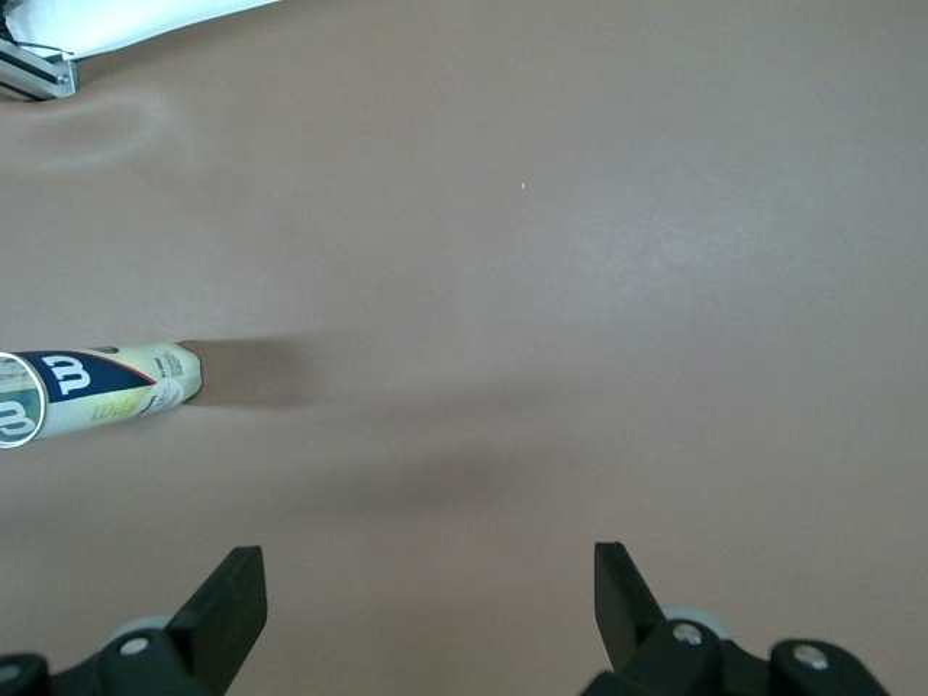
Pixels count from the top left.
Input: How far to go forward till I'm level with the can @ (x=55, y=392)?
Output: Roughly 28.3 cm.
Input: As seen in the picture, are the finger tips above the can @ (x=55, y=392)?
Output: No.
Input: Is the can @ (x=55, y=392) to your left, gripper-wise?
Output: Yes
